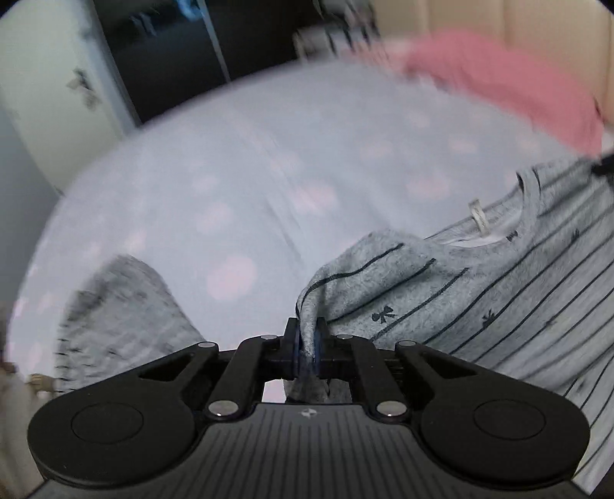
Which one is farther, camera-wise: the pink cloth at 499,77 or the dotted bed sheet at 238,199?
the pink cloth
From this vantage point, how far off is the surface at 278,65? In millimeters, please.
about 1835 millimeters
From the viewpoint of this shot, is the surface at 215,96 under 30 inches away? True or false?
false
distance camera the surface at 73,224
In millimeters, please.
about 635 millimeters
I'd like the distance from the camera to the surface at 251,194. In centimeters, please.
about 48.5 centimeters
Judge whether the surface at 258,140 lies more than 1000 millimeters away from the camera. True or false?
false
